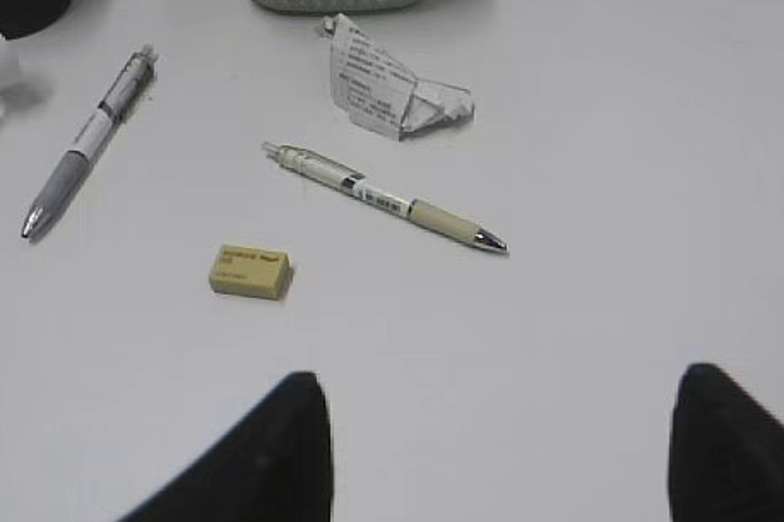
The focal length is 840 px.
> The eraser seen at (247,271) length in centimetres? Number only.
3.5
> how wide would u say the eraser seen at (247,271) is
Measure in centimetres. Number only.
2.3
